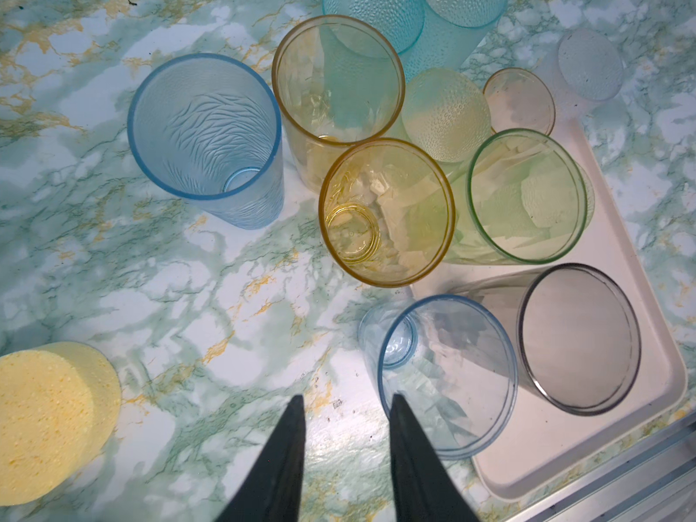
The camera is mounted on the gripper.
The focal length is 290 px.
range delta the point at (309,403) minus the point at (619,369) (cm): 10.4
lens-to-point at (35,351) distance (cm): 23.3
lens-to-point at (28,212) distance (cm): 27.0
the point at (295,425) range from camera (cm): 8.0
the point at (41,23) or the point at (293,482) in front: point at (293,482)
